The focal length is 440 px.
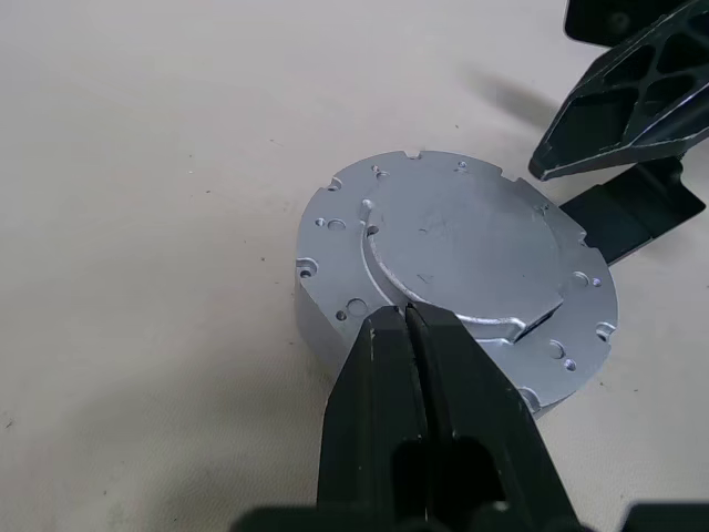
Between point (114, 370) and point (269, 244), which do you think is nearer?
point (114, 370)

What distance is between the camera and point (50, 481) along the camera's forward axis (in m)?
0.096

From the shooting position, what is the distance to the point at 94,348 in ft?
0.378

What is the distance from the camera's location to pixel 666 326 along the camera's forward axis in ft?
0.492

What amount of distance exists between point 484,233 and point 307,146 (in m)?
0.086

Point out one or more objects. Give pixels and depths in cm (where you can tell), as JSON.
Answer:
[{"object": "lid", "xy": [460, 246], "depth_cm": 11.9}, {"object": "round silver-grey motor housing", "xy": [454, 277], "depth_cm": 11.2}, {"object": "pale beige table", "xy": [144, 166]}]

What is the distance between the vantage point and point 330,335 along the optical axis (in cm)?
10.7

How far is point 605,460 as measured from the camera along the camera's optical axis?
120mm

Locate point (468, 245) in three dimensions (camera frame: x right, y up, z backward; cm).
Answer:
(3.1, 0.7, -11.9)

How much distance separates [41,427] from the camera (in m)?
0.102

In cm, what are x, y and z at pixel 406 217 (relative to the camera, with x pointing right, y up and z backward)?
(1.4, 1.5, -12.3)

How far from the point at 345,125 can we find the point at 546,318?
0.387 ft

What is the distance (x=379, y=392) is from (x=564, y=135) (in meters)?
0.100

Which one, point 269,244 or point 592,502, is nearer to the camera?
point 592,502

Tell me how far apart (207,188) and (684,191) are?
161 millimetres

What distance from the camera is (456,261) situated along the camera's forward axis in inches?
4.55

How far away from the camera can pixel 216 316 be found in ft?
0.417
